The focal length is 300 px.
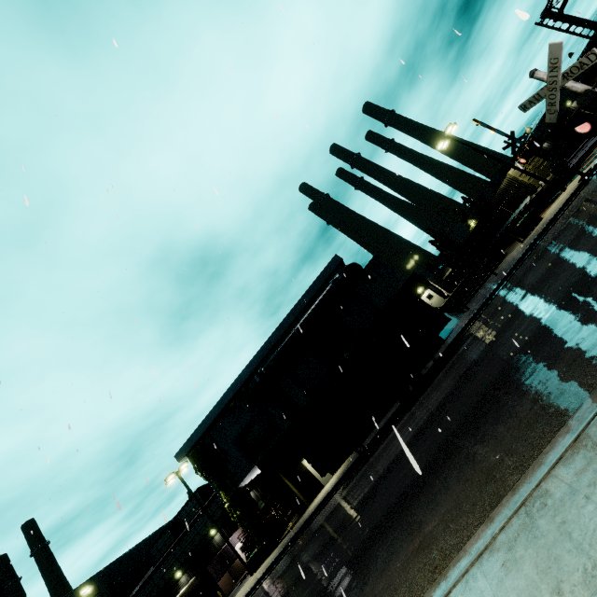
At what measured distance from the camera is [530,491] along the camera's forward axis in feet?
10.8

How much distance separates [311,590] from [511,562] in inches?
336

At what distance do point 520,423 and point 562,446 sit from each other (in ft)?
6.66

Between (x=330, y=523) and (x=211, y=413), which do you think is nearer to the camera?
(x=330, y=523)

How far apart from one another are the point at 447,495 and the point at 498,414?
6.32 feet

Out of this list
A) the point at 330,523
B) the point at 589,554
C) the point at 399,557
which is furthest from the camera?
the point at 330,523

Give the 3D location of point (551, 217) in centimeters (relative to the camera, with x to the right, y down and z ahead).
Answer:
(1511, -481, 1781)

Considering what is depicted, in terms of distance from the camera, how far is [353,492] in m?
13.3

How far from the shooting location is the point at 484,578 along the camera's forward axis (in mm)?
3014

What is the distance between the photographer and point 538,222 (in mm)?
21891

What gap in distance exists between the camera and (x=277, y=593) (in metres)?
12.3

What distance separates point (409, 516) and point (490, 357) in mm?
5622

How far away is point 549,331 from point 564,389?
2732 mm

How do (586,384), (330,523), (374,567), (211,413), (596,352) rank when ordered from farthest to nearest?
(211,413)
(330,523)
(374,567)
(596,352)
(586,384)

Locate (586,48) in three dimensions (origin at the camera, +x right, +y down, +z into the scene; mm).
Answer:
(39527, -34402, 41000)

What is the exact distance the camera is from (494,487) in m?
4.47

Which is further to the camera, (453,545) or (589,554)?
(453,545)

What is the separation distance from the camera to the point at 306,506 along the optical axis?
2231 cm

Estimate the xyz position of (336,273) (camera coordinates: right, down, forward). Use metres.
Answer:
(3.21, -2.10, 25.33)

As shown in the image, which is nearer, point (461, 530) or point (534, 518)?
point (534, 518)

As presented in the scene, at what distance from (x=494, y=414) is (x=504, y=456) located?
163cm

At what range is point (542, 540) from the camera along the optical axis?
2740mm

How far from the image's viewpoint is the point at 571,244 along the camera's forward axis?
10.7m
